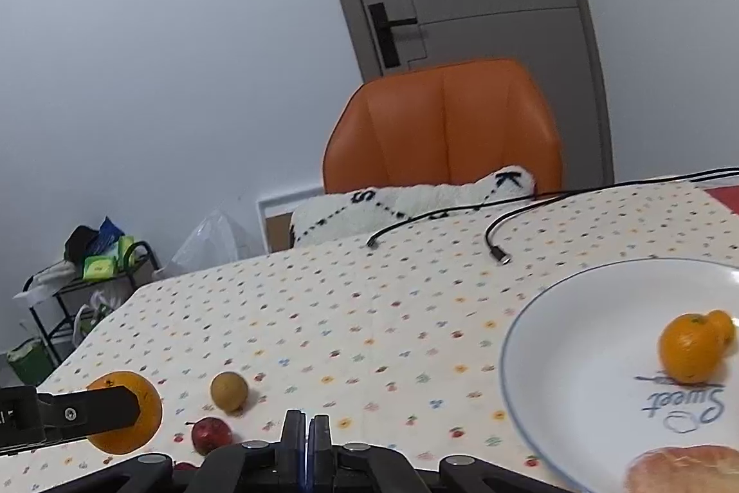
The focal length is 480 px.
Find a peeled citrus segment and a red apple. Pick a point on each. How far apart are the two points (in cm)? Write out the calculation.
Peeled citrus segment: at (696, 483), depth ≈ 13.1 cm
Red apple: at (210, 433), depth ≈ 27.2 cm
Gap in the image plane ≈ 20.7 cm
Depth gap = 27.2 − 13.1 = 14.1 cm
Straight-line distance = √(gap in the image plane² + depth gap²) = √(20.7² + 14.1²) = 25.0 cm
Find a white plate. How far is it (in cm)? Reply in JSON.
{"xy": [586, 389], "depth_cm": 22.9}
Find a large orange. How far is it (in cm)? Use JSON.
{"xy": [689, 343], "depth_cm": 19.0}
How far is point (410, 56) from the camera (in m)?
1.46
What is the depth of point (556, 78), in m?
1.41
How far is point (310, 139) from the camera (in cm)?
165.8
